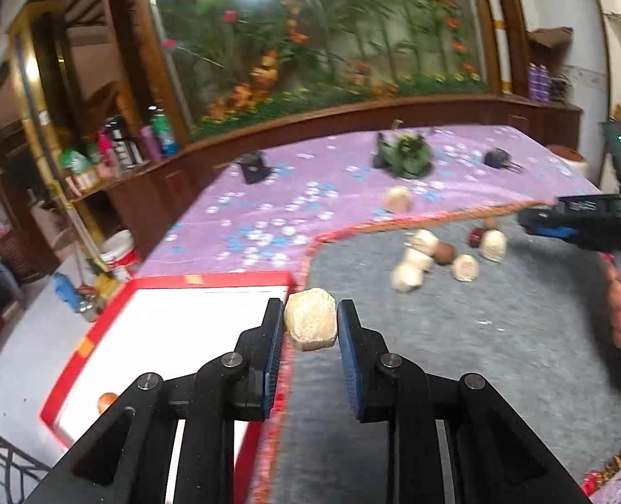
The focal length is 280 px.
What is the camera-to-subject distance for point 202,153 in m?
1.418

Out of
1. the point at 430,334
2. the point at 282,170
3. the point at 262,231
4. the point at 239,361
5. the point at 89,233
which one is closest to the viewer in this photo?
the point at 239,361

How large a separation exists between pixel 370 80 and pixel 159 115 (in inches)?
45.89

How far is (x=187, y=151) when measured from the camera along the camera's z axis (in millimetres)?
1389

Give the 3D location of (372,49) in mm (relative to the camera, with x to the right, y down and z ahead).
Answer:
(325, -1036, 1133)

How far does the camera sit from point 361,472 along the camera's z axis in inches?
5.64

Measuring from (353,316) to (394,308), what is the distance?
17.0 cm

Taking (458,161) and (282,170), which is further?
(282,170)

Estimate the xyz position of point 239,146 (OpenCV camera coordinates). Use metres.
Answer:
(-0.382, -0.564, 1.391)

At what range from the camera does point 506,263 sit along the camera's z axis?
26.0cm

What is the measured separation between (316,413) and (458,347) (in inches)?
5.06

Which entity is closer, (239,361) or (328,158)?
(239,361)

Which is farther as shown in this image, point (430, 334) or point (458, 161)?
point (458, 161)

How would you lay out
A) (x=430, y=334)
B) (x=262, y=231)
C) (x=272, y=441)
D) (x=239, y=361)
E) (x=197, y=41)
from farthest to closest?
(x=197, y=41) > (x=262, y=231) > (x=430, y=334) > (x=272, y=441) > (x=239, y=361)

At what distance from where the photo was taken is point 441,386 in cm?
6.8

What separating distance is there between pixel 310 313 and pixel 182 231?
459 mm

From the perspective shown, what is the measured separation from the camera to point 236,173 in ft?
2.283

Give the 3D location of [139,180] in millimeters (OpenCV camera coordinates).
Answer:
(-985, -405, 1355)

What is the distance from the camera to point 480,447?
4.3 centimetres

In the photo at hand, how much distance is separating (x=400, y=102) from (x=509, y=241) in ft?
3.925

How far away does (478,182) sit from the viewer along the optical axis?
16.26 inches

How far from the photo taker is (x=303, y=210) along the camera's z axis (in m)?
0.457

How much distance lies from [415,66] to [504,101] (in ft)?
1.768
